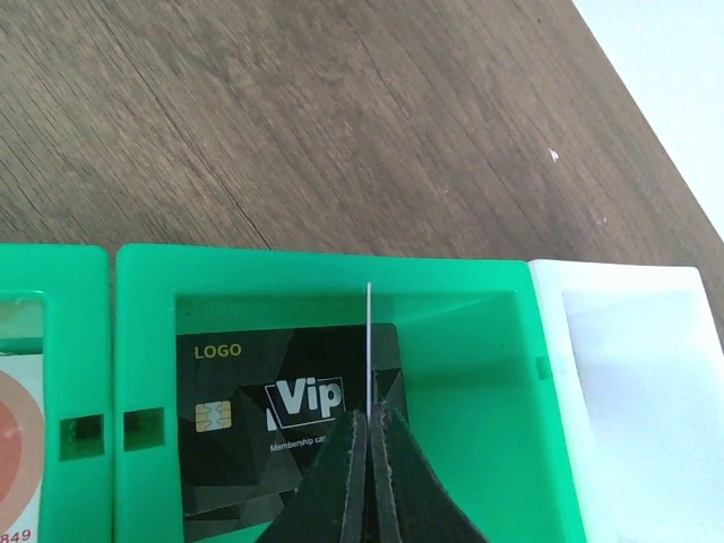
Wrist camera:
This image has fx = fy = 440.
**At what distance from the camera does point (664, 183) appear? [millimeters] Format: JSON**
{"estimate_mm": 394}

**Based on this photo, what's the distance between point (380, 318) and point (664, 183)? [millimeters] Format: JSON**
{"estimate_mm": 356}

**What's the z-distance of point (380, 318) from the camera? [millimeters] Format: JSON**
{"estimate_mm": 175}

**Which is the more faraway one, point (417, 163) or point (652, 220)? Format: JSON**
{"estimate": "point (652, 220)"}

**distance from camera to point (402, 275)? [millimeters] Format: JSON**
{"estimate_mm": 120}

